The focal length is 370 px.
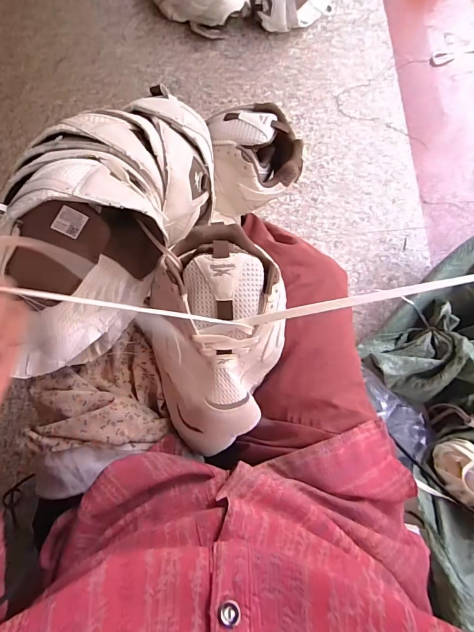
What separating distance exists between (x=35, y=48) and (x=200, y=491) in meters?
1.17

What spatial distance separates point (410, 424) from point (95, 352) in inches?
23.59

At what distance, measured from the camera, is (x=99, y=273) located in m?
0.38

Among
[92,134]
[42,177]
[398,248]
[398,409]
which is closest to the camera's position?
[42,177]

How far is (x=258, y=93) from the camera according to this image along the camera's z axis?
952mm

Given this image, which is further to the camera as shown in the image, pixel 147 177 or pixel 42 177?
pixel 147 177

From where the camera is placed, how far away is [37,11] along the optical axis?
0.98 meters

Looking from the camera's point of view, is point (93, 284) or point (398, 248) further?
point (398, 248)

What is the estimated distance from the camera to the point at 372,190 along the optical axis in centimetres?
90.4

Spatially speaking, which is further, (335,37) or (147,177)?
(335,37)

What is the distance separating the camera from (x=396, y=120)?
3.138 feet

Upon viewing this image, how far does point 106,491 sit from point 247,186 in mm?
372

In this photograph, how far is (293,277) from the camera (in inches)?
17.21

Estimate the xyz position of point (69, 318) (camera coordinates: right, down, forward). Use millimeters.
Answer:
(-170, 4, 356)

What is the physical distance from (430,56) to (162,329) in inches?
42.09

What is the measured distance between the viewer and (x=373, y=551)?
13.94 inches

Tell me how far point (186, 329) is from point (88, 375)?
12.9 cm

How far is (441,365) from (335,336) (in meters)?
0.34

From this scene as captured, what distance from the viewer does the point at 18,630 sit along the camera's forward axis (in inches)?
7.40

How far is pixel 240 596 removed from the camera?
211mm

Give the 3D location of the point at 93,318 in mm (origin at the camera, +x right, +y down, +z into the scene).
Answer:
(-151, 3, 369)

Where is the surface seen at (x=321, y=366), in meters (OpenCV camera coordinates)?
(0.088, 0.056, 0.410)

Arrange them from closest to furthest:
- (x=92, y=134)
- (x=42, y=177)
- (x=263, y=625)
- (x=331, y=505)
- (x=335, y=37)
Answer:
(x=263, y=625) < (x=42, y=177) < (x=92, y=134) < (x=331, y=505) < (x=335, y=37)
